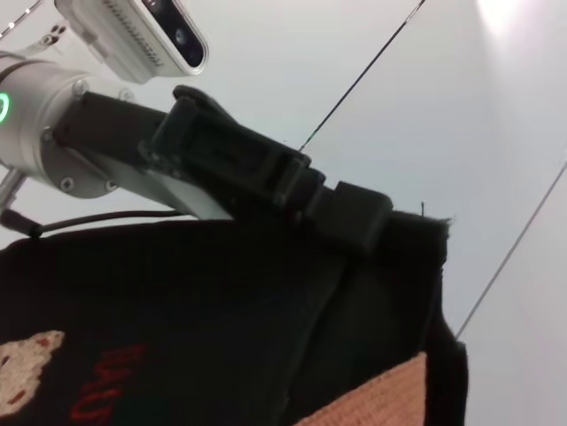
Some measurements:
* **more distant of the spot at pixel (x=421, y=108) / the spot at pixel (x=203, y=186):** spot at pixel (x=421, y=108)
* **the spot at pixel (x=492, y=325) depth from viewpoint (centimeters):** 52.9
* **the spot at pixel (x=177, y=200) camera distance (centimeters):** 19.6
* **distance from camera to the spot at pixel (x=368, y=89) (centimeters):** 81.5
